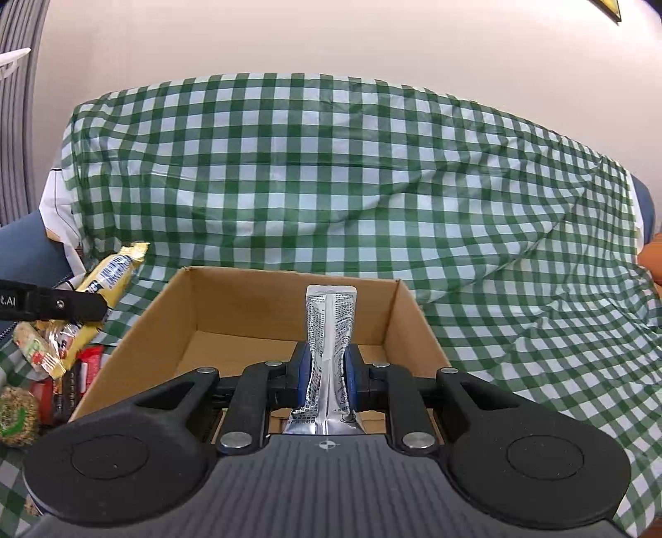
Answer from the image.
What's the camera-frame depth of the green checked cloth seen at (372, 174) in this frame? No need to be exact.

~590mm

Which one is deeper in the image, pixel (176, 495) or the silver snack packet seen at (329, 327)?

The silver snack packet seen at (329, 327)

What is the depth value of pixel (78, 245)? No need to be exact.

~469mm

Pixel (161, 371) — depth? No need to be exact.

~291mm

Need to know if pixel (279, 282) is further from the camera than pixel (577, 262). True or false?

False

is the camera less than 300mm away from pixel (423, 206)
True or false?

False

